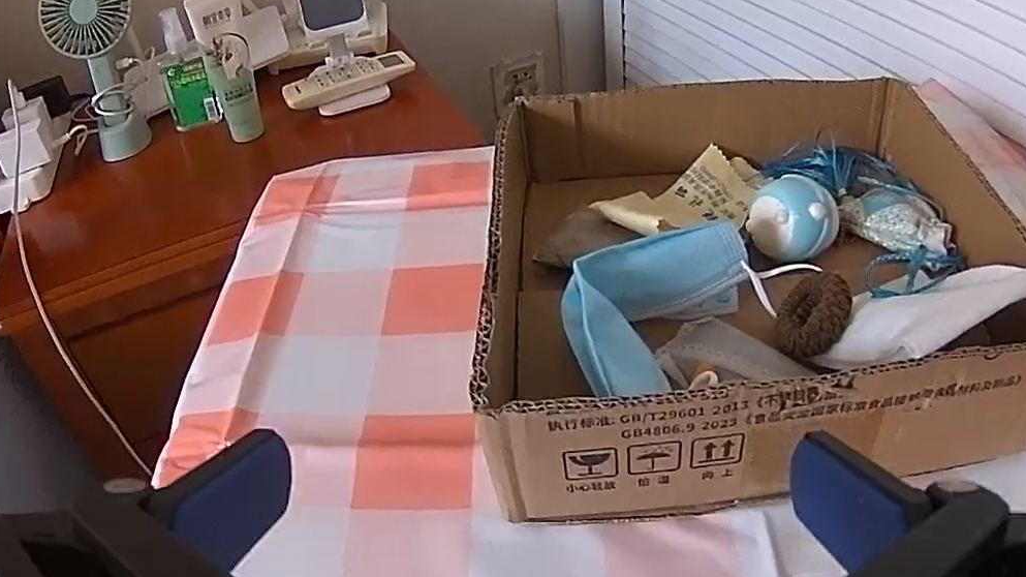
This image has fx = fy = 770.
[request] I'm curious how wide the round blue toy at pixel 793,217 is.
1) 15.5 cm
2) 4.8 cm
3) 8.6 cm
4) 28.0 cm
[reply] 2) 4.8 cm
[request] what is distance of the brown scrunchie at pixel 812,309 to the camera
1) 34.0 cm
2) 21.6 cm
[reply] 1) 34.0 cm
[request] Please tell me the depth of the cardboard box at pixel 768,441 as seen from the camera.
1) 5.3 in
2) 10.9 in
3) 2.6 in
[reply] 2) 10.9 in
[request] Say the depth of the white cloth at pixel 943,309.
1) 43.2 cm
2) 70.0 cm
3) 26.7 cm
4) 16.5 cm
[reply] 3) 26.7 cm
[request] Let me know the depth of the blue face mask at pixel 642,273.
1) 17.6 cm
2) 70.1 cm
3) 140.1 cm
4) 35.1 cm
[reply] 4) 35.1 cm
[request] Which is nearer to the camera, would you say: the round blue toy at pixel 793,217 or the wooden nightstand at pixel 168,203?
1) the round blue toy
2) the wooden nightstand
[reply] 1) the round blue toy
